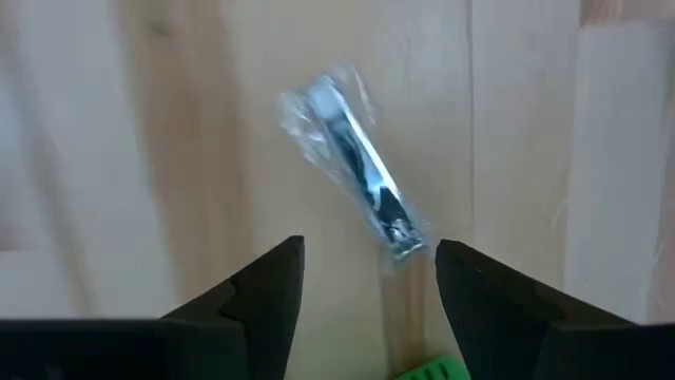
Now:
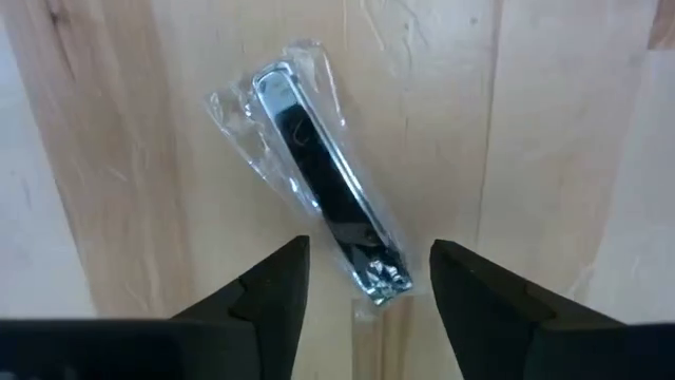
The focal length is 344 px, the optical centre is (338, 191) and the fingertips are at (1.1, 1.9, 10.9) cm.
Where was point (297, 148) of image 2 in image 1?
[341, 143]
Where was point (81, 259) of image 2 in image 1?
[161, 222]
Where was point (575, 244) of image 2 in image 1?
[550, 184]
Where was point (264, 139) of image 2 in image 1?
[315, 134]
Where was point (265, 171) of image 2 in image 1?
[315, 158]
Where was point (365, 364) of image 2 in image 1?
[392, 310]
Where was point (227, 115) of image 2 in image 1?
[287, 115]
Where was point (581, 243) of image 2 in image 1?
[554, 183]
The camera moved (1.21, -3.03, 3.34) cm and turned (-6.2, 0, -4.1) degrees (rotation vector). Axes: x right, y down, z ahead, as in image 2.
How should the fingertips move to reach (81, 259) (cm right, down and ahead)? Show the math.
Match in image 1: (161, 222)
Lens distortion: small
Without the rotation = (161, 222) rotated by (6.2, 0, 4.1) degrees = (161, 172)
Disparity in y = 172 - 259 = -87 px
Pixels from centre = 172 - 191 = -19 px
Depth = (focal length × move down - pixels from centre × move ahead) / disparity = (344 × (-3.03) - (-19) × 3.34) / (-87) = (-1042.32 - (-63.46)) / (-87) = -978.86 / (-87) = 11.3 cm
Right of the camera = (x - centre x) × depth / focal length = (81 - 338) × 11.3 / 344 = -8.4 cm
Down from the camera = (y - centre y) × depth / focal length = (259 - 191) × 11.3 / 344 = 2.2 cm
From the fingertips = (right, down, depth) - fingertips = (-8.4, 2.2, 11.3) - (1.1, 1.9, 10.9) = (-9.5, 0.3, 0.4) cm
If I closed now, would that point be between the fingertips? no
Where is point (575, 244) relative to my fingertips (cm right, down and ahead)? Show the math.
Match in image 1: (550, 184)
Lens distortion: small
Without the rotation = (550, 184) rotated by (6.2, 0, 4.1) degrees = (553, 162)
Disparity in y = 162 - 244 = -82 px
Pixels from centre = 162 - 191 = -29 px
Depth = (focal length × move down - pixels from centre × move ahead) / disparity = (344 × (-3.03) - (-29) × 3.34) / (-82) = (-1042.32 - (-96.86)) / (-82) = -945.46 / (-82) = 11.5 cm
Right of the camera = (x - centre x) × depth / focal length = (575 - 338) × 11.5 / 344 = 7.9 cm
Down from the camera = (y - centre y) × depth / focal length = (244 - 191) × 11.5 / 344 = 1.8 cm
From the fingertips = (right, down, depth) - fingertips = (7.9, 1.8, 11.5) - (1.1, 1.9, 10.9) = (6.8, -0.1, 0.6) cm
If I closed now, would that point be between the fingertips? no
